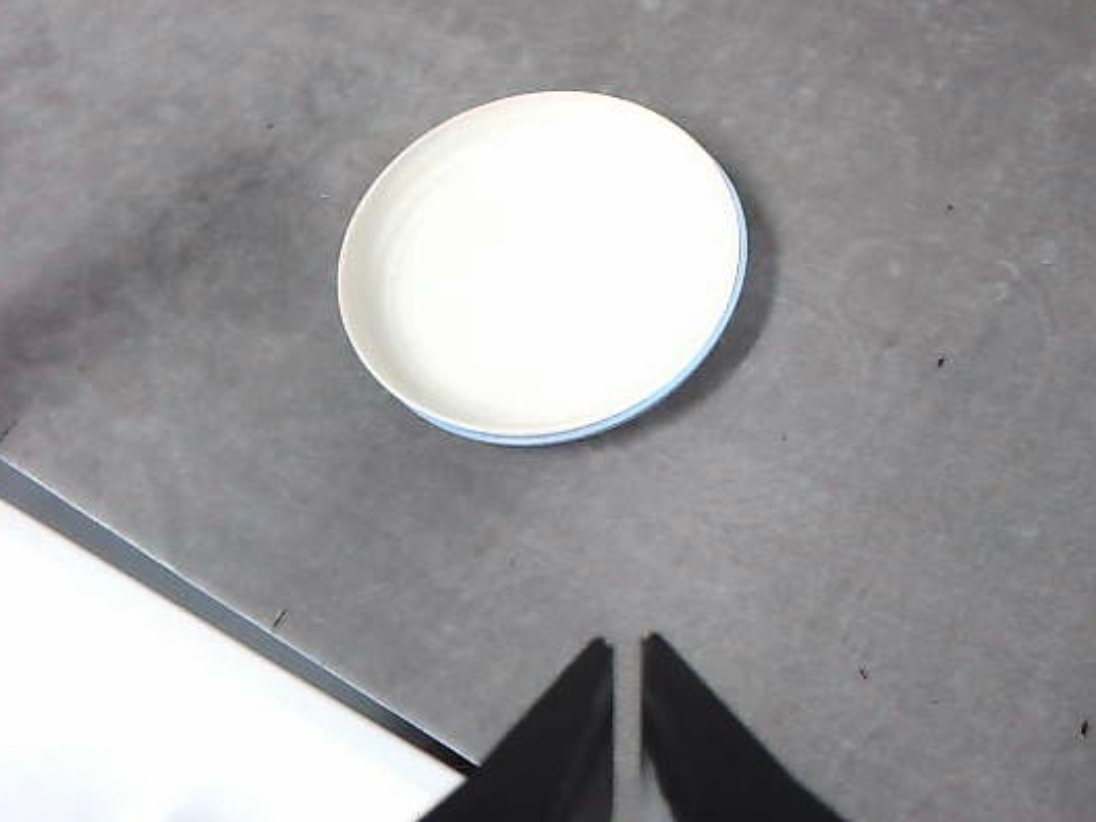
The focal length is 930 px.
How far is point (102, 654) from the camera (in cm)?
45.5
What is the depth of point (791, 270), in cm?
46.6
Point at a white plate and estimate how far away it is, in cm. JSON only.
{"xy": [544, 258], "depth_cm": 48.7}
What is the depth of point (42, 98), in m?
0.653
